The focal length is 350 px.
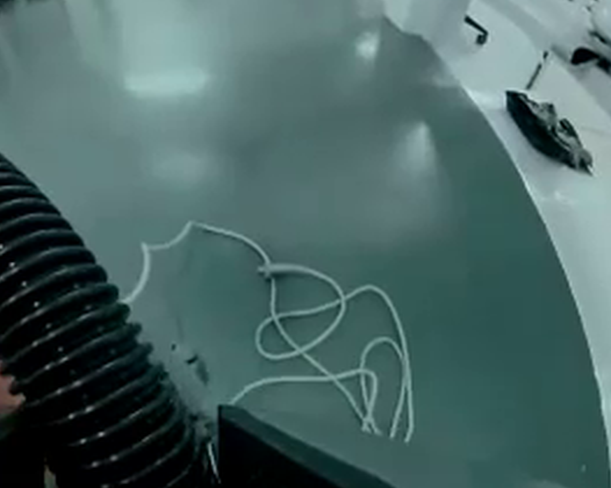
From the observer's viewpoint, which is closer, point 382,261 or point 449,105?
point 382,261

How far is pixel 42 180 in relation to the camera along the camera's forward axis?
673mm

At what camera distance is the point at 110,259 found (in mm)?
604

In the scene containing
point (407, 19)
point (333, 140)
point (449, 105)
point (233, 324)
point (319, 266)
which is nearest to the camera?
point (233, 324)

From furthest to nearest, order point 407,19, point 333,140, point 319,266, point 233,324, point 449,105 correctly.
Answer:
point 407,19 > point 449,105 > point 333,140 > point 319,266 > point 233,324

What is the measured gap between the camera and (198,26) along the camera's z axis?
1.174m

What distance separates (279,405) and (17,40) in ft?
5.616

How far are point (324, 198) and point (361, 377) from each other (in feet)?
1.199

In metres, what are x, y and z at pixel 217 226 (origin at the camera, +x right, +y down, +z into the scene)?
(-0.170, -0.034, 0.693)

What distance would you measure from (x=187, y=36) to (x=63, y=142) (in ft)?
2.166

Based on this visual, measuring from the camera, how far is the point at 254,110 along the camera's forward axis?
3.010ft

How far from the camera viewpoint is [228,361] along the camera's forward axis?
1.843 feet

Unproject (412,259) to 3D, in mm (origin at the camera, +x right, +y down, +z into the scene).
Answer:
(210, 29, 749)

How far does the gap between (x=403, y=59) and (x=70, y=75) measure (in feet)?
3.716

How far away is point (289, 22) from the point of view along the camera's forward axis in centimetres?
125.9

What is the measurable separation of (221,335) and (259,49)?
0.959 meters

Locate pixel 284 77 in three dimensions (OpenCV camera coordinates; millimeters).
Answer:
(-35, -488, 1025)

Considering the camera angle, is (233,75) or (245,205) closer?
(245,205)

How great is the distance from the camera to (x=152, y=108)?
2.851ft

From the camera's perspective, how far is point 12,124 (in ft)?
2.494

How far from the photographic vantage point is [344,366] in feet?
1.989

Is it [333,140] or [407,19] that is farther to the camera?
[407,19]

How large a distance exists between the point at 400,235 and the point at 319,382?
34.5 cm
